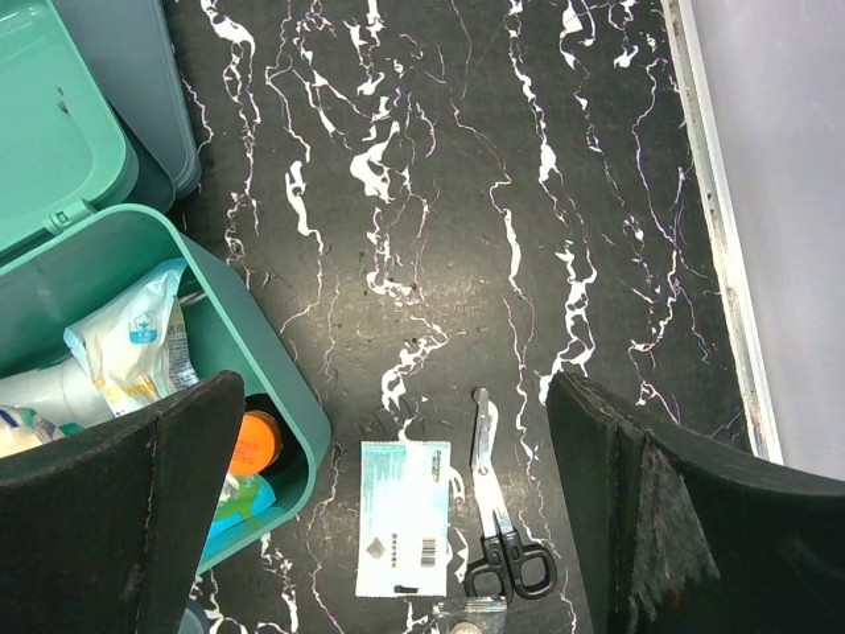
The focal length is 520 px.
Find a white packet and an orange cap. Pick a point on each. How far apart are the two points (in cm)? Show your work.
White packet: at (130, 344), depth: about 26.5 cm
Orange cap: at (259, 439), depth: about 24.5 cm
Difference in the image plane: about 8.5 cm
Depth difference = 26.5 - 24.5 = 2.0 cm
Distance = sqrt(difference in the image plane^2 + depth difference^2) = sqrt(8.5^2 + 2.0^2) = 8.7 cm
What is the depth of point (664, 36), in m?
0.385
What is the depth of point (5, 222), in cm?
23.7
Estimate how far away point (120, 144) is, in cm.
23.6
